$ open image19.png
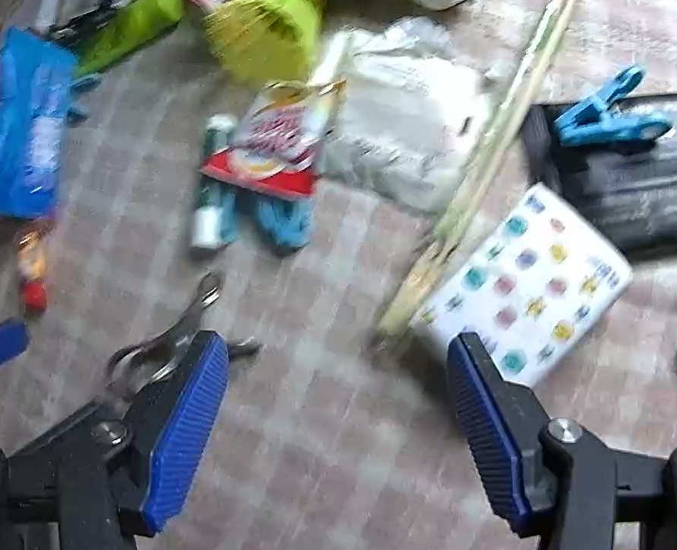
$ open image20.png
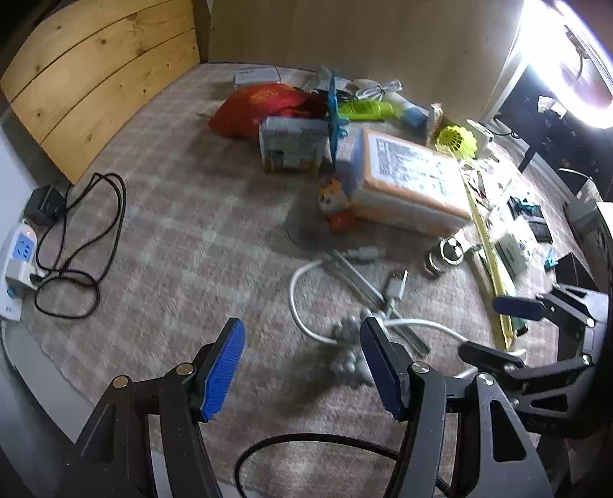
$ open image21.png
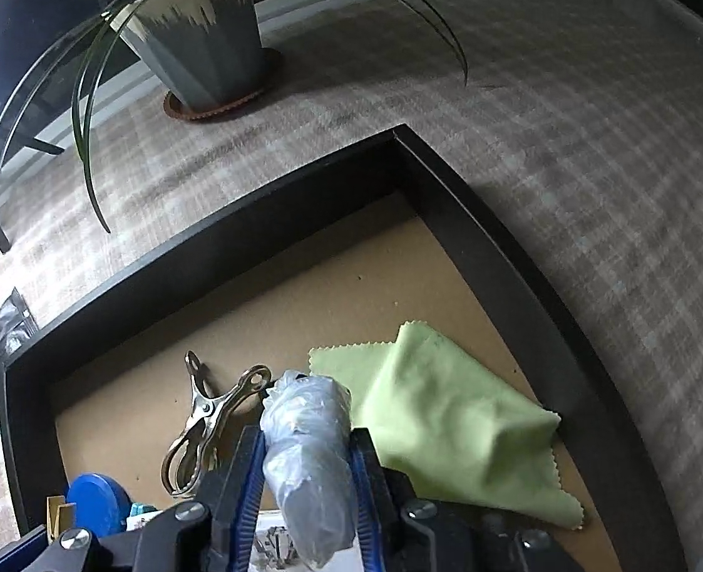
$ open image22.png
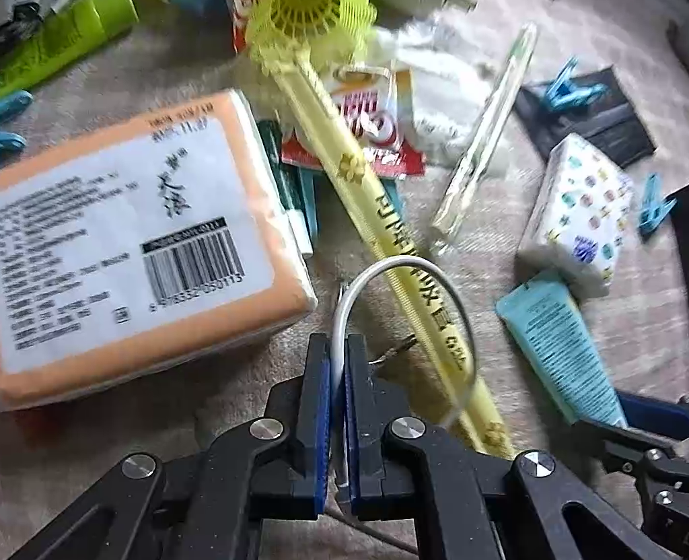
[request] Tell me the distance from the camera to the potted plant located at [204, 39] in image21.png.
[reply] Somewhere near 25.2 cm.
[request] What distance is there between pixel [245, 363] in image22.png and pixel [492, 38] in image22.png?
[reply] They're about 25.8 cm apart.
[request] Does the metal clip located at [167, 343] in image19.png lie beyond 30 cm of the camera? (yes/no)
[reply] No
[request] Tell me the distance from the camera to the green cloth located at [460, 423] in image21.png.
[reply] The camera is 17.0 cm from the green cloth located at [460, 423] in image21.png.
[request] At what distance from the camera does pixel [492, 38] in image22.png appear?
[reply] It's roughly 23.7 cm from the lens.
